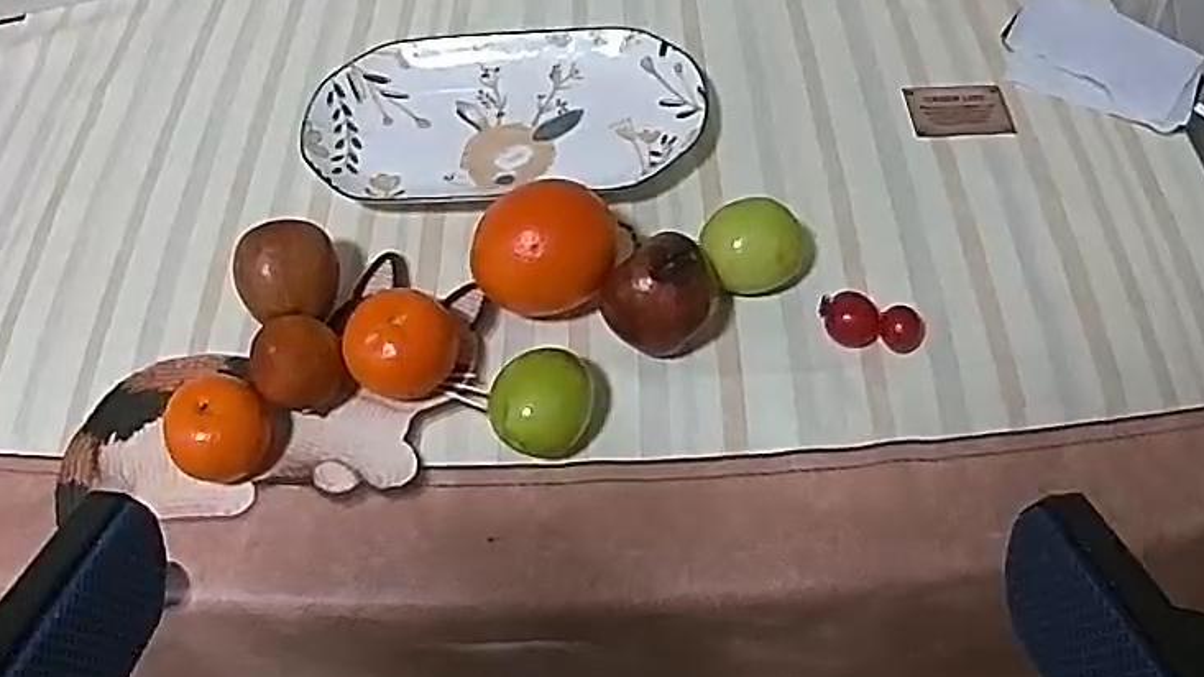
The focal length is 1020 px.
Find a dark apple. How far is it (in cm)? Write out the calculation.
Location: (659, 298)
Edge pixels: (622, 337), (704, 254)
Size in pixels = √((704 - 622)² + (337 - 254)²) = 117 px
Actual size ≈ 6.3 cm
Distance from the camera = focal length · actual size / size in pixels = 1020 · 6.3 / 117 = 54.9 cm
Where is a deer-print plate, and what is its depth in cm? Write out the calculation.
Location: (441, 120)
Edge pixels: (300, 128), (710, 106)
Size in pixels = √((710 - 300)² + (128 - 106)²) = 411 px
Actual size ≈ 28.0 cm
Distance from the camera = focal length · actual size / size in pixels = 1020 · 28.0 / 411 = 69.5 cm
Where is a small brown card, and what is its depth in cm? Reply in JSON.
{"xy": [942, 112], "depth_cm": 67.7}
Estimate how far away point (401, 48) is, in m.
0.73
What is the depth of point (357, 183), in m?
0.66
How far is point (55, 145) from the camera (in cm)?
73.6
